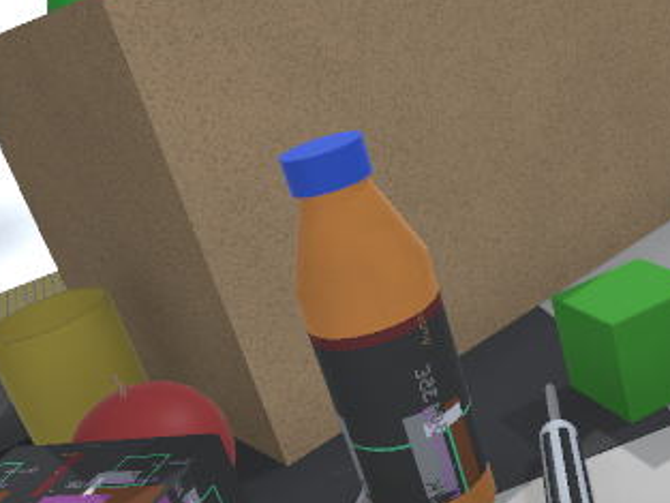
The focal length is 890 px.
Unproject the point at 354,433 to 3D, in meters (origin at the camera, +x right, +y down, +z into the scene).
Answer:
(0.007, 0.068, 0.328)

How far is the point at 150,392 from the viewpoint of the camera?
1.267 ft

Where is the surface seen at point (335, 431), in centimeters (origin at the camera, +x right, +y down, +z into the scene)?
(0.0, 8.9, 43.5)

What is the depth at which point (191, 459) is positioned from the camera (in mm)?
310

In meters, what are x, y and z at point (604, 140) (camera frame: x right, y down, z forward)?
(0.157, -0.065, 0.522)

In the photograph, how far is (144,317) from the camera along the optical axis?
50.4cm

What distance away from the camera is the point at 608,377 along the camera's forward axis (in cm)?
36.8

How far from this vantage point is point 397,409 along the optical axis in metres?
0.315

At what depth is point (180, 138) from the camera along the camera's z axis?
38.1 cm

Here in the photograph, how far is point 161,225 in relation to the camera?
0.417 meters

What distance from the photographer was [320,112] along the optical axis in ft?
1.365

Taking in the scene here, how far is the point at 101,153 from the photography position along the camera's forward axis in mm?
439
